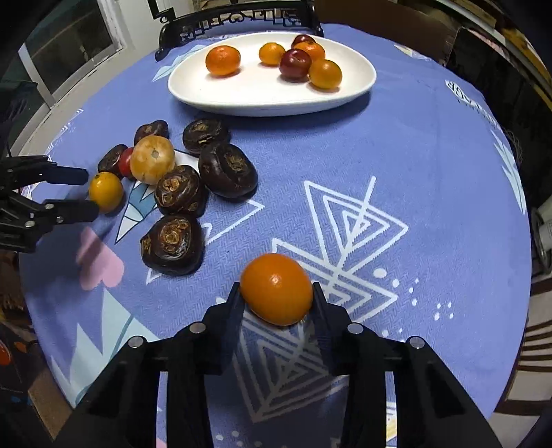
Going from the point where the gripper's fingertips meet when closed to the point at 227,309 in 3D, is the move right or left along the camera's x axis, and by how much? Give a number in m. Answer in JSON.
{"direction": "left", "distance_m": 0.024}

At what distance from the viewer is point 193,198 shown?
0.452ft

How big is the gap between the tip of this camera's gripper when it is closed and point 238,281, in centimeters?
2.7

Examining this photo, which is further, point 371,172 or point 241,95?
point 241,95

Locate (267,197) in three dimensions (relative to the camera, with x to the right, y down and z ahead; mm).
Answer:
(-7, -27, 152)

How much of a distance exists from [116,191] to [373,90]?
0.306 m

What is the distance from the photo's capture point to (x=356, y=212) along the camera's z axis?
0.144 metres

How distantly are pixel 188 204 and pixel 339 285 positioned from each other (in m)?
0.114

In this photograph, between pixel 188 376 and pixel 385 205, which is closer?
pixel 188 376

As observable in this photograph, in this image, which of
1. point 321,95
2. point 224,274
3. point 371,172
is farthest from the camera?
point 321,95

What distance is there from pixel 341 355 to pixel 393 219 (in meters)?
0.112

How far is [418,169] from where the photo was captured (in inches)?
6.16

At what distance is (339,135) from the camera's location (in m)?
0.173

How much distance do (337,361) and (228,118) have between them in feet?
0.713

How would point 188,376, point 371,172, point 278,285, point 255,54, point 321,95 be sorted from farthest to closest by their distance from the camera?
point 255,54
point 321,95
point 371,172
point 278,285
point 188,376

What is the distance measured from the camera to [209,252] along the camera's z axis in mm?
138

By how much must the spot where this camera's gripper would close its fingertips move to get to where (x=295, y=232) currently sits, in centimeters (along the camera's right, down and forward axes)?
(1.1, -3.8, 1.2)

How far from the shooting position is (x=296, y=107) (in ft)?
0.486

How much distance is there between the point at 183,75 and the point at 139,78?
215 mm

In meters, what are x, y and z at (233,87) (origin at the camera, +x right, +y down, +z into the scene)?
(-0.052, -0.175, 0.203)

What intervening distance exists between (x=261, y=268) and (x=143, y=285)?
0.310ft

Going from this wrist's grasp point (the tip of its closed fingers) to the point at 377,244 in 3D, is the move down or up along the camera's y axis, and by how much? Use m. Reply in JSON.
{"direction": "up", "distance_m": 0.029}

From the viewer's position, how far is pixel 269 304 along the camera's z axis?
102 millimetres

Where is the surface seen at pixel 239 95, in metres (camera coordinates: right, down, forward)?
(-0.042, -0.153, 0.195)

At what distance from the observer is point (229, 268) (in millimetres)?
133

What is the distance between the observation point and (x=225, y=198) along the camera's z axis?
6.07 inches

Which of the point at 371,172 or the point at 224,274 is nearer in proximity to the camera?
the point at 224,274
